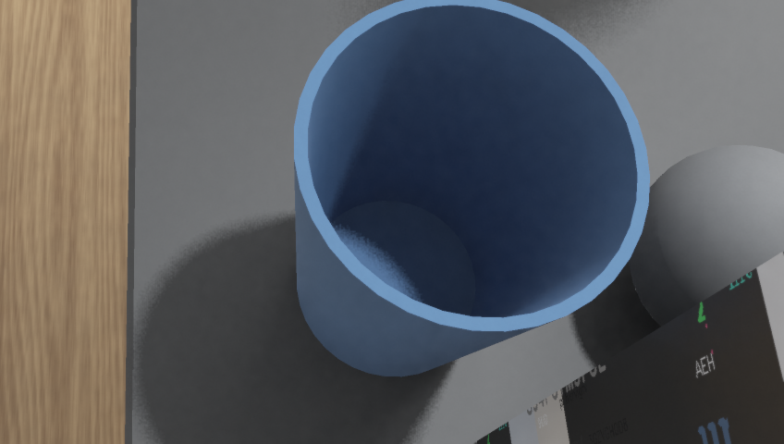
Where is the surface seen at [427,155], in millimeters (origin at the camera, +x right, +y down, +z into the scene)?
(10, -19, 307)

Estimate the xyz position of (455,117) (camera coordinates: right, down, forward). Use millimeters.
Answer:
(17, -28, 290)

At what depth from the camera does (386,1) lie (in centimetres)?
36.1

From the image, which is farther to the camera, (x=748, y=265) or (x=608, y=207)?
(x=748, y=265)

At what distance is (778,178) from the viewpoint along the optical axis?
29.3 centimetres

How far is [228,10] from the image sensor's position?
347 millimetres

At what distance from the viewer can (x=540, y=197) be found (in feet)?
0.940

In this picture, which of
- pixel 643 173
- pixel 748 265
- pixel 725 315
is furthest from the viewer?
pixel 748 265

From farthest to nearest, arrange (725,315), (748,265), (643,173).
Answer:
(748,265), (643,173), (725,315)

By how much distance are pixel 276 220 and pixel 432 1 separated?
3.98 inches

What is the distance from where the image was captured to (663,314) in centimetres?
30.7

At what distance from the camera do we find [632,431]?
0.211 meters

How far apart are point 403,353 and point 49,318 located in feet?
3.188

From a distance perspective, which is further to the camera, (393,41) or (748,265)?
(748,265)

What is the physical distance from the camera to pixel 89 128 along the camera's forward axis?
4.095 feet

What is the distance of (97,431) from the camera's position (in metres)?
1.129

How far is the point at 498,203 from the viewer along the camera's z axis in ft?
1.001

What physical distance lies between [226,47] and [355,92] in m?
0.093

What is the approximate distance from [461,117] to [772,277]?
137 mm

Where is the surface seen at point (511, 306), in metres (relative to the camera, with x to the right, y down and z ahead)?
(0.032, 0.023, 0.286)

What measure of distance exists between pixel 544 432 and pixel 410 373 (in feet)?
0.187

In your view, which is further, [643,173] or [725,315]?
[643,173]

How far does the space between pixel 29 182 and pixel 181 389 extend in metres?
0.979
